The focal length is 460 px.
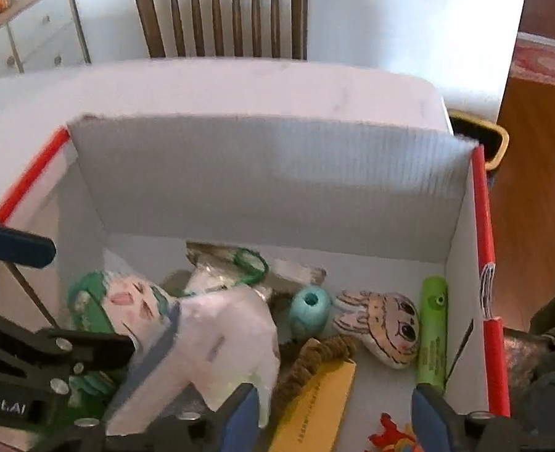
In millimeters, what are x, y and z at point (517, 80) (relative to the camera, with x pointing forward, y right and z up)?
(2038, 1186, 777)

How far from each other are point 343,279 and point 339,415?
11.7 centimetres

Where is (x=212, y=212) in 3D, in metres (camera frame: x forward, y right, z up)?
(0.336, -0.048, 0.010)

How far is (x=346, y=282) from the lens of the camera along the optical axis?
0.316 m

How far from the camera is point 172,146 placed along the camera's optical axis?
11.88 inches

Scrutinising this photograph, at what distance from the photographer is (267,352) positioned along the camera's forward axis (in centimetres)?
21.2

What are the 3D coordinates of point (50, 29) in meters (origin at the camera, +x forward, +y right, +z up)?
(1.155, -0.677, 0.590)

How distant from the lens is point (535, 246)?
1298mm

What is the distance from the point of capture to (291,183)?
301 millimetres

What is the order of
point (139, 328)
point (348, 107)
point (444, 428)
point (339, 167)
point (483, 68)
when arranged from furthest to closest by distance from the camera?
1. point (483, 68)
2. point (348, 107)
3. point (339, 167)
4. point (139, 328)
5. point (444, 428)

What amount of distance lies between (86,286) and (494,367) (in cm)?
21.3

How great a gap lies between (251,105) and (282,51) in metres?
0.739

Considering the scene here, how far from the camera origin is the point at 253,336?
8.25 inches

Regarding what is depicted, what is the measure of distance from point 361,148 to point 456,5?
3.416ft

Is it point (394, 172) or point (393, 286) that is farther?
point (393, 286)

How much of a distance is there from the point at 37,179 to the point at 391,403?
26.6 centimetres

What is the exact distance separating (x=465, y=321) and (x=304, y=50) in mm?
1025

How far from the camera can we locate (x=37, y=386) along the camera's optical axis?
0.410 feet

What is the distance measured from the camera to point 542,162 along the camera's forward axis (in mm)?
1587

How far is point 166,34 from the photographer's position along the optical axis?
117.4cm

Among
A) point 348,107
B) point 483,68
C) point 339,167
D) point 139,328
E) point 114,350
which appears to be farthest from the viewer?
point 483,68

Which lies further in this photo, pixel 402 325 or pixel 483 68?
pixel 483 68

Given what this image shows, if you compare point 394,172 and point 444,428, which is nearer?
point 444,428
